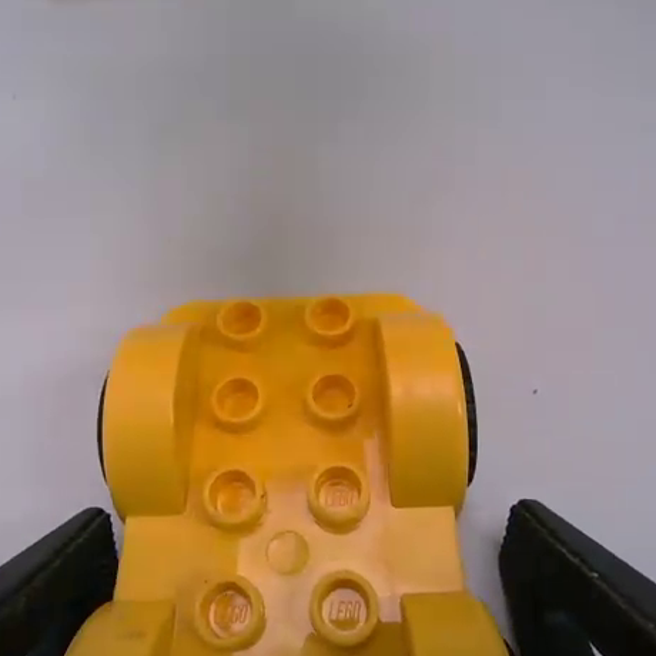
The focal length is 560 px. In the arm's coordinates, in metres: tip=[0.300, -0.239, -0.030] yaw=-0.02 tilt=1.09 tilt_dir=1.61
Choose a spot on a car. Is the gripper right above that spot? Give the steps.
Car: pixel (284, 464)
Spot straight below the gripper: (310, 535)
Offset right in the image ≈ -0.001 m
Offset up in the image ≈ 0.004 m
Image right, in the arm's axes = (cos(yaw), sin(yaw)) = (cos(-0.02), sin(-0.02)) = (1.000, -0.020)
Image up, in the arm's axes = (-sin(yaw), cos(yaw)) = (0.020, 1.000)
Move = offset right * image right + offset up * image up = -0.001 * (1.000, -0.020) + 0.004 * (0.020, 1.000) = (-0.001, 0.004) m
Goal = tip + move = (0.300, -0.239) + (-0.001, 0.004) = (0.299, -0.235) m
Distance to move = sqrt((-0.001)^2 + 0.004^2) = 0.004 m
Lined up (within 0.02 m)? 0.004 < 0.02, so yes
